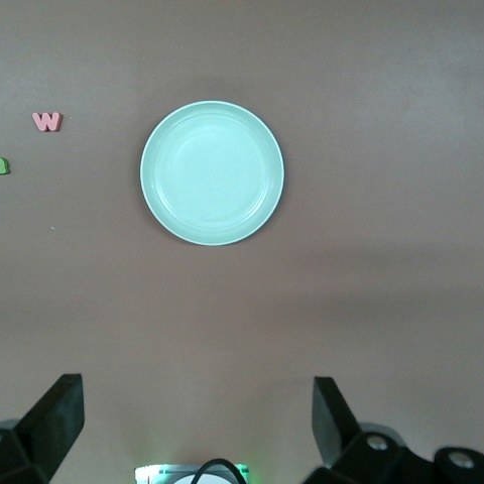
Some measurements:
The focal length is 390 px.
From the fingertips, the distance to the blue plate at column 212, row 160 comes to forty-three centimetres.
